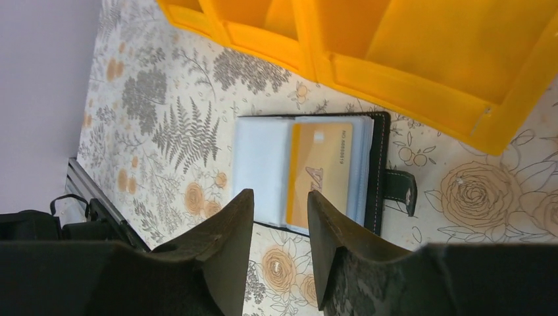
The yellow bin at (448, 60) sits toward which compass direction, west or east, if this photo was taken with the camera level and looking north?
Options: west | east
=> east
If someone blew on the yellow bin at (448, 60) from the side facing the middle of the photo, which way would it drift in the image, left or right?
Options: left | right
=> right
